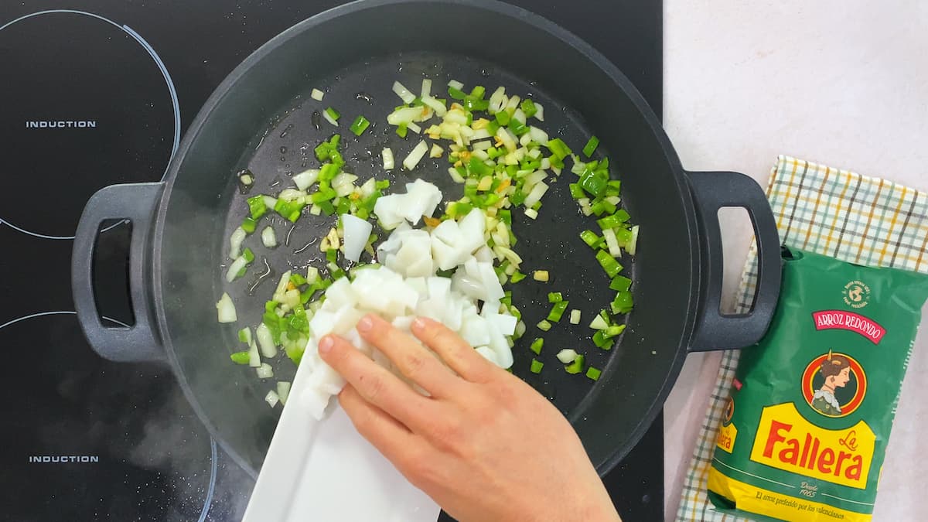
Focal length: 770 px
the pan handle at (83, 267) depth estimate: 498 mm
the surface at (612, 191) depth value: 599 mm
Distance (the red label on bag at (849, 323), the pan handle at (83, 267)): 517 mm
